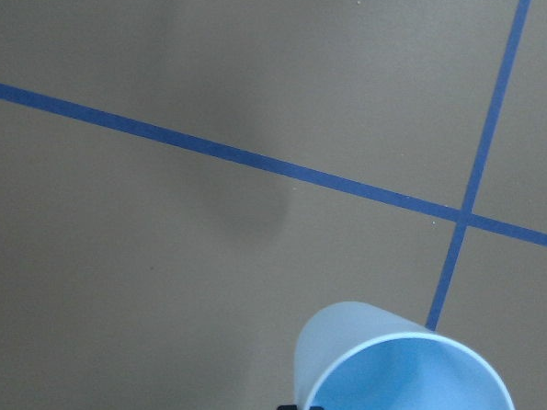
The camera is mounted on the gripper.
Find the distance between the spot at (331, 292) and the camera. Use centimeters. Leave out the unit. 33.3
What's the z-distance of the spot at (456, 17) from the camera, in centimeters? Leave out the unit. 32.6
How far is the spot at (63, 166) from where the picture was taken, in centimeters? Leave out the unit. 29.1
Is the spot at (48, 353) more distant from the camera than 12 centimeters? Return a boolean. True
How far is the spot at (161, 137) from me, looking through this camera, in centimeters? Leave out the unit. 30.0
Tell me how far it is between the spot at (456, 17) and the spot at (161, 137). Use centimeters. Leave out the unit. 24.0
